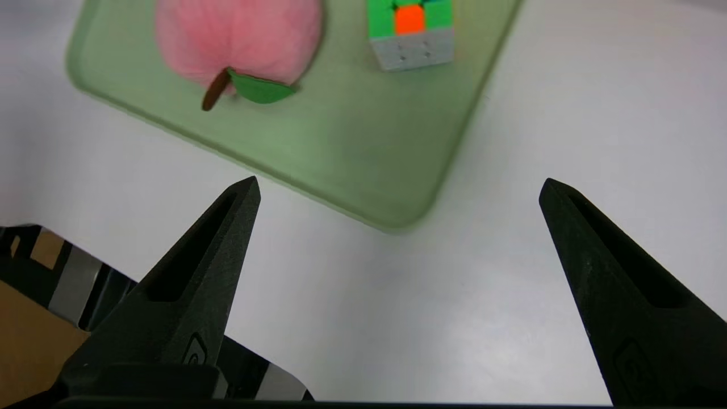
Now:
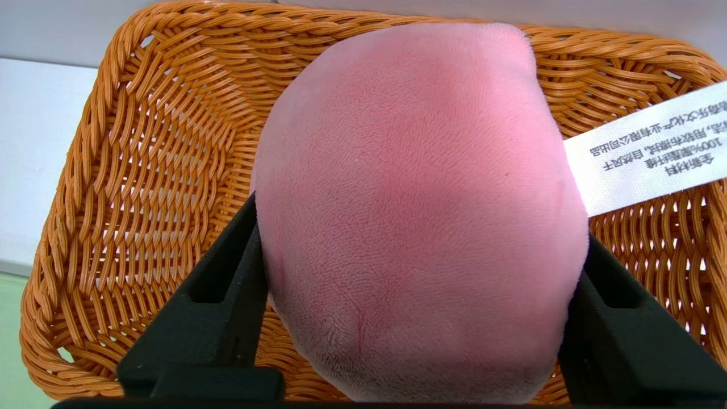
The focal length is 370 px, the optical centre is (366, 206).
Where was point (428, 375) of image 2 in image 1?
out of view
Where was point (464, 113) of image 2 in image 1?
out of view
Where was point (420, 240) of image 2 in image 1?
out of view
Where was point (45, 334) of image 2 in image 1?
out of view
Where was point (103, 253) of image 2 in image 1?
out of view
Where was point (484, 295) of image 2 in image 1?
out of view
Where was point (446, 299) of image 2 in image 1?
out of view
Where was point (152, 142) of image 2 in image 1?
out of view
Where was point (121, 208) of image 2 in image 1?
out of view
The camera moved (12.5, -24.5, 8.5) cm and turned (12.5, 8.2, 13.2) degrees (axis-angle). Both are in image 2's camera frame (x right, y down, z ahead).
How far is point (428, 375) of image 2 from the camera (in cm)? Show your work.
In image 1: out of view, so can't triangulate
Depth by eye ≈ 7.3 cm
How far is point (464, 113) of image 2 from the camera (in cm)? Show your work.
In image 1: out of view, so can't triangulate
Depth by eye ≈ 7.1 cm
